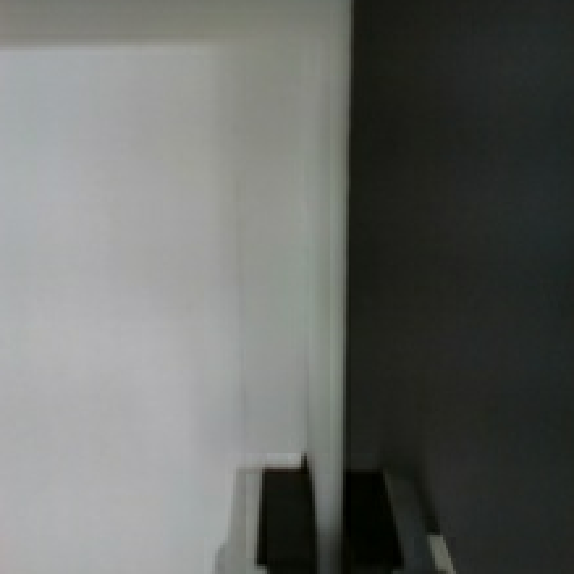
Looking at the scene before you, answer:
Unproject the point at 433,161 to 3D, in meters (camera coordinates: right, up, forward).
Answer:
(0.064, 0.031, 0.180)

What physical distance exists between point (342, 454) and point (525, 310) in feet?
0.312

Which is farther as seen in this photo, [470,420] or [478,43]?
[470,420]

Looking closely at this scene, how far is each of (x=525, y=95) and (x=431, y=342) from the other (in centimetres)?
7.2

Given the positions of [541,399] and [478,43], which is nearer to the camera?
[478,43]

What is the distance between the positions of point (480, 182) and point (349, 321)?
2.65 inches

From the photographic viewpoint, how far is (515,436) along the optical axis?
0.684ft

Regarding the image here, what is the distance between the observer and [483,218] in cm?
18.6

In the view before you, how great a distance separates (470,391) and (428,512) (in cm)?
4.2

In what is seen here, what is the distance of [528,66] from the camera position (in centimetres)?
17.4

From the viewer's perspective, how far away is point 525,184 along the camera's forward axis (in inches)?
7.24

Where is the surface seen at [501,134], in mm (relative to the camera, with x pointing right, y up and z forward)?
(93, 37, 179)

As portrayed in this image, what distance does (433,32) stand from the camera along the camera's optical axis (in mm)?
170

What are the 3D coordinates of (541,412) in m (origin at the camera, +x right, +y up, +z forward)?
(0.127, -0.035, 0.206)

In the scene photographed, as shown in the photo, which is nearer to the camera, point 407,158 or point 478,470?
point 407,158

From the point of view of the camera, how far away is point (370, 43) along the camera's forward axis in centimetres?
16.9

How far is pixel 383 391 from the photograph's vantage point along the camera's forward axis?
200mm

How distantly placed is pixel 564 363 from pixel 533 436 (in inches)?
1.00

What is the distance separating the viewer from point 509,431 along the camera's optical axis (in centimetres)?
20.8

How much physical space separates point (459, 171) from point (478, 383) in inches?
2.42

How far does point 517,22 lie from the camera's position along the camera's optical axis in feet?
0.561
